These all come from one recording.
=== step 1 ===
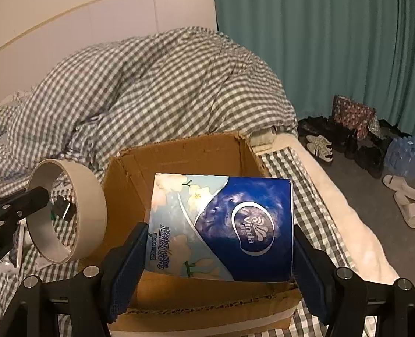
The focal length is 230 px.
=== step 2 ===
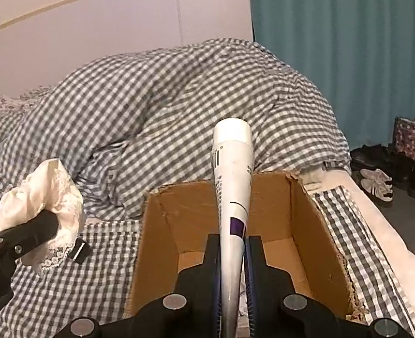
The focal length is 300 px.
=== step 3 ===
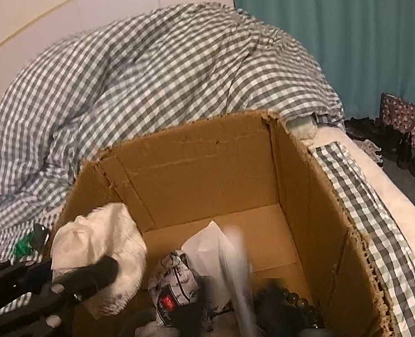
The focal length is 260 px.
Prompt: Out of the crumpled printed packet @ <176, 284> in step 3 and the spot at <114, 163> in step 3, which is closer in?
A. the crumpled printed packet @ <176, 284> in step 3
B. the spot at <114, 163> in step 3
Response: A

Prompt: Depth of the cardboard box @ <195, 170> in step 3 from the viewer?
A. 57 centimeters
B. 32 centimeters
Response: B

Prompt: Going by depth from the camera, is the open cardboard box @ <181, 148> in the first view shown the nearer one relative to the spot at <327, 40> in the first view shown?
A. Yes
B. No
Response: A

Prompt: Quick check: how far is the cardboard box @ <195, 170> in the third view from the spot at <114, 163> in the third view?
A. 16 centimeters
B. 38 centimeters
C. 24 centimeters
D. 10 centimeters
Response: D

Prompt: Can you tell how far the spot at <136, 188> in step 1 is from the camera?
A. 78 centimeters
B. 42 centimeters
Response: B

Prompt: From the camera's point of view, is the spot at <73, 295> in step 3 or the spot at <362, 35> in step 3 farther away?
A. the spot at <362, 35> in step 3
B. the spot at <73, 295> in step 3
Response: A

